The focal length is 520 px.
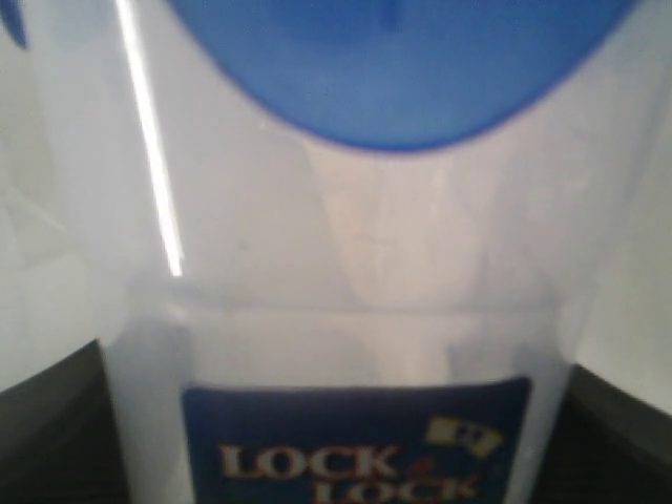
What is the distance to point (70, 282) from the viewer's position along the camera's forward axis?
1.032 ft

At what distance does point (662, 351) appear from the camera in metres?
0.15

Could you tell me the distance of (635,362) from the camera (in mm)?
164

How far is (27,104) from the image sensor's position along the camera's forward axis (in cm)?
30.4

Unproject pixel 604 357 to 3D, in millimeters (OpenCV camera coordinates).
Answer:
(91, 43, 176)

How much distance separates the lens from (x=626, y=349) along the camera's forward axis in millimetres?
166

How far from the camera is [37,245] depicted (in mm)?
308

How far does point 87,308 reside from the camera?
0.32m

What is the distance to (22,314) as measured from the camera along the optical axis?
0.31 m

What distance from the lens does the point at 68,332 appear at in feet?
1.03

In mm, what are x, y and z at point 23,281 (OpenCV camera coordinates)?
(-181, 31, 306)
